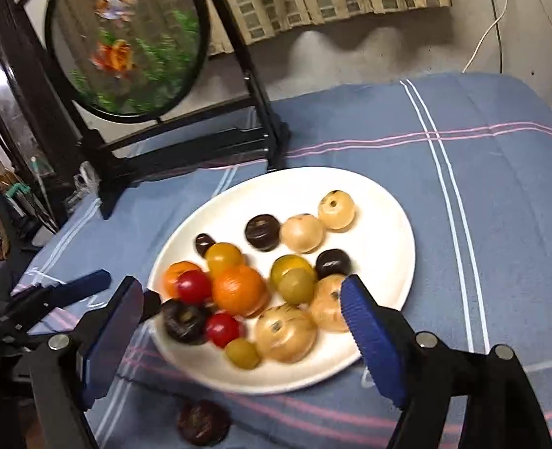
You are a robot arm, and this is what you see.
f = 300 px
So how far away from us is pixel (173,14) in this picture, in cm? 30.9 cm.
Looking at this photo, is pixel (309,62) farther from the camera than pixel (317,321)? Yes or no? Yes.
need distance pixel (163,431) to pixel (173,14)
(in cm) 46.9 cm.
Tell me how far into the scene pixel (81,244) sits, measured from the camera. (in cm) 44.6 cm.
